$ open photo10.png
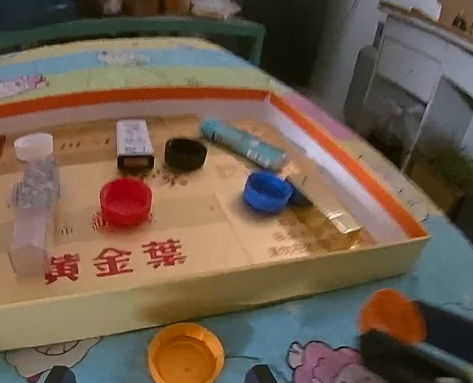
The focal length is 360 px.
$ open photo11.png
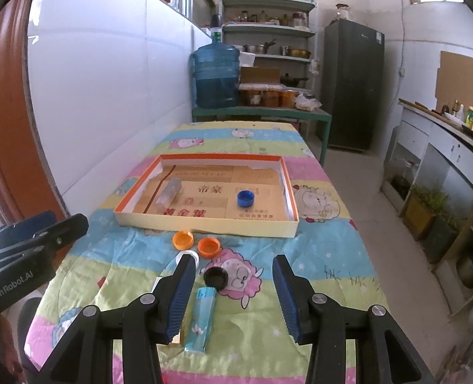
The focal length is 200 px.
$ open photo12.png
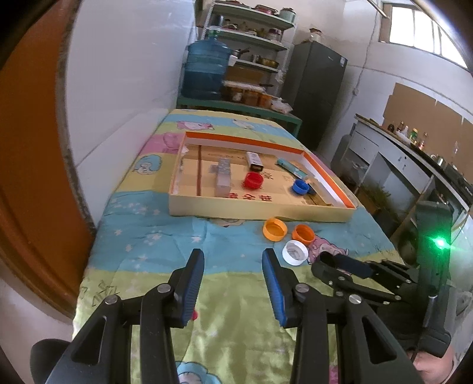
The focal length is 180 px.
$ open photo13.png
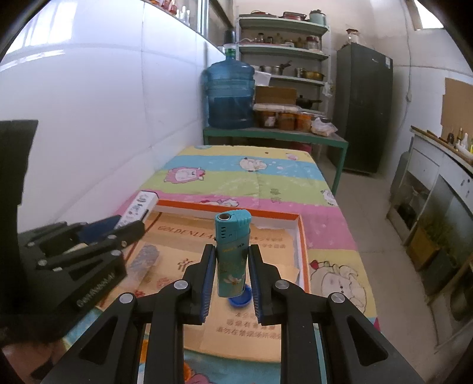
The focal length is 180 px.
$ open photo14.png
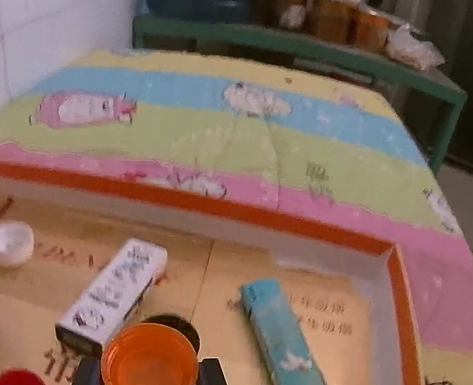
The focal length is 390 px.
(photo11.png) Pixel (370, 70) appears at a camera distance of 1490 mm.
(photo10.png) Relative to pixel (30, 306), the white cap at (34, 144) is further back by 127 mm.
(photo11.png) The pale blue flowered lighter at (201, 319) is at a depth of 185 mm.
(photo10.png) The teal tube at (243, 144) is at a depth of 287 mm.
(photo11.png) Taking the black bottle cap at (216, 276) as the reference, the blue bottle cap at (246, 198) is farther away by 138 mm.
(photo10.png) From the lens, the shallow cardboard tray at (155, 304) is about 138 mm away.
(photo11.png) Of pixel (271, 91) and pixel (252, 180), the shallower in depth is pixel (252, 180).
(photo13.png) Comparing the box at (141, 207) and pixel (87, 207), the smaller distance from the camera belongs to the box at (141, 207).
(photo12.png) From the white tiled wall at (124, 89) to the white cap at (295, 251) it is 340 mm.
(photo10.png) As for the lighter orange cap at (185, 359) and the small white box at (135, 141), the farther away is the small white box.
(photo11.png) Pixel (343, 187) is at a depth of 1416 mm.
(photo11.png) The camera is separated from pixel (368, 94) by 1661 mm.
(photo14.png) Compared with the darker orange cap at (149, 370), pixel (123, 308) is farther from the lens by 63 mm.
